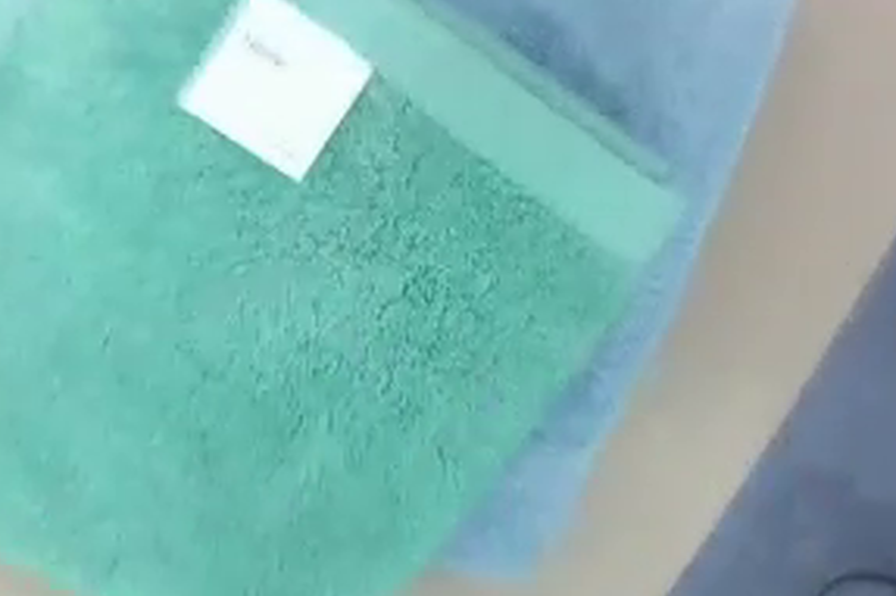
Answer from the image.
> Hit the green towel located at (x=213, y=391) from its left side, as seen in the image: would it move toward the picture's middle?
Yes.
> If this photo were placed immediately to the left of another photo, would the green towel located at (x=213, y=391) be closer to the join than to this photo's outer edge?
No.
